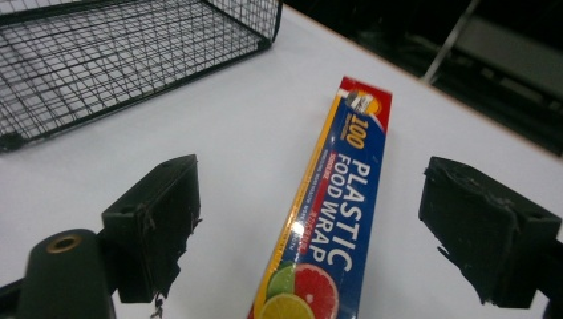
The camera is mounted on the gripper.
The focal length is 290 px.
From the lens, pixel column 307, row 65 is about forty centimetres away.
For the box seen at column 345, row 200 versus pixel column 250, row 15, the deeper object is pixel column 250, row 15.
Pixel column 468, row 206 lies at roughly seven centimetres from the camera.
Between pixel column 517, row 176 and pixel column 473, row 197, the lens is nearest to pixel column 473, row 197.
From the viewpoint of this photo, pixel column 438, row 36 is one hundred ninety-six centimetres away.
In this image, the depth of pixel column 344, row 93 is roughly twenty-eight centimetres.
